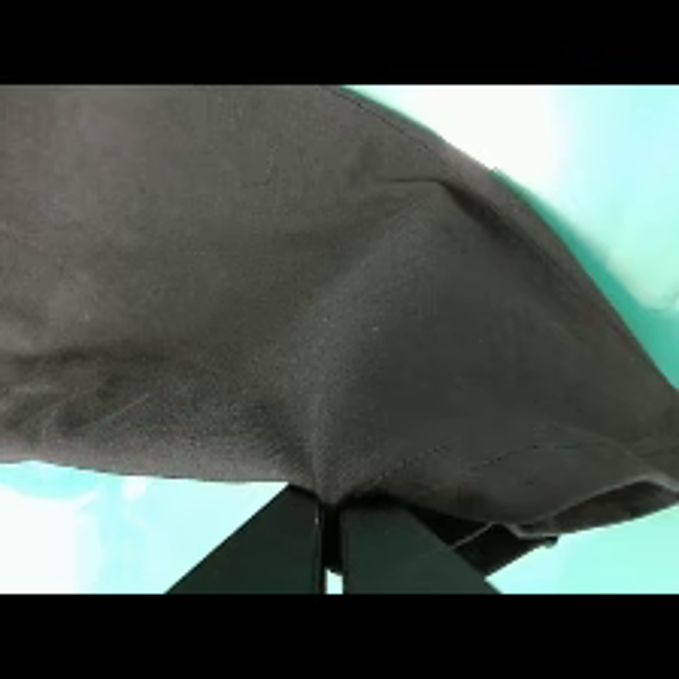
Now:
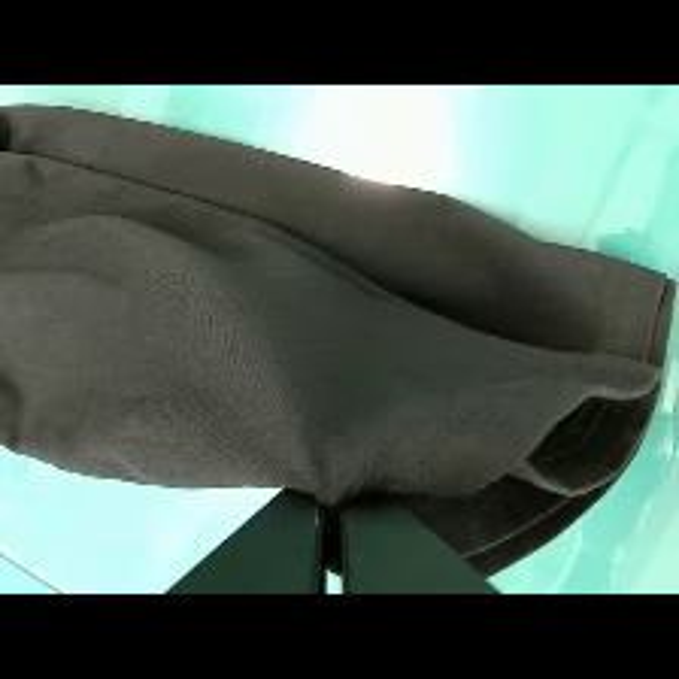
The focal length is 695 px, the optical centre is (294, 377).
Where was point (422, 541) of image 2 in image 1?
on the gripper
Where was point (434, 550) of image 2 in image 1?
on the gripper
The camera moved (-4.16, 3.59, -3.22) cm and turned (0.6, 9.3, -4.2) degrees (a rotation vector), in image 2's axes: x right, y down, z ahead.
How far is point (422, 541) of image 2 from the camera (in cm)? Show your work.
In image 1: it moves with the camera, so can't triangulate
Depth by eye ≈ 12.1 cm
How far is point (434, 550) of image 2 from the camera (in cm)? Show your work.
In image 1: it moves with the camera, so can't triangulate
Depth by eye ≈ 11.7 cm
